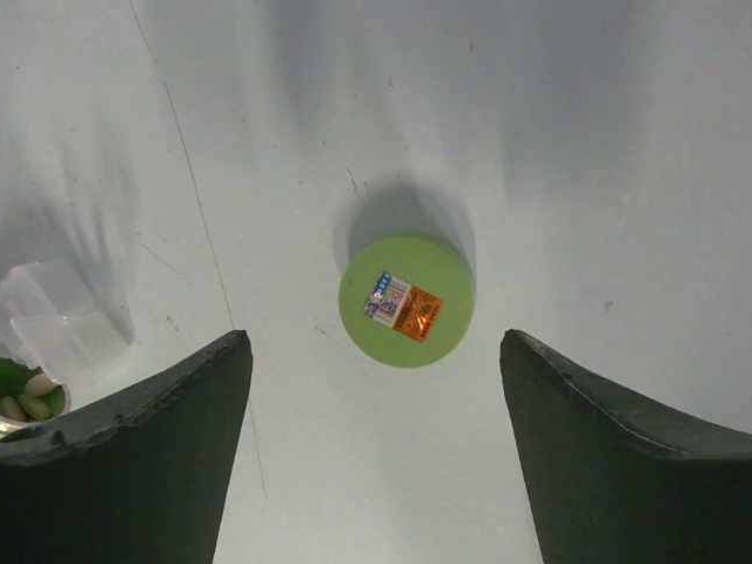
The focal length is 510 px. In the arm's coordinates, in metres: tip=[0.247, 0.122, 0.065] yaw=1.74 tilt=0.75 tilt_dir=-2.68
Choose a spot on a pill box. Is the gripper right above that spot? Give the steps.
Pill box: pixel (59, 315)
Spot straight below the gripper: (402, 315)
Gap right in the image ~ -0.154 m
Gap up in the image ~ -0.009 m
Image right, in the arm's axes = (cos(yaw), sin(yaw)) = (cos(1.74), sin(1.74)) = (-0.168, 0.986)
Image up, in the arm's axes = (-sin(yaw), cos(yaw)) = (-0.986, -0.168)
Move = gap right * image right + gap up * image up = -0.154 * (-0.168, 0.986) + (-0.009) * (-0.986, -0.168) = (0.035, -0.150) m
Target = tip + move = (0.247, 0.122) + (0.035, -0.150) = (0.282, -0.028) m
Length of the move = sqrt(0.035**2 + (-0.150)**2) = 0.154 m
Lined up (within 0.02 m)? 0.154 >= 0.02, so no
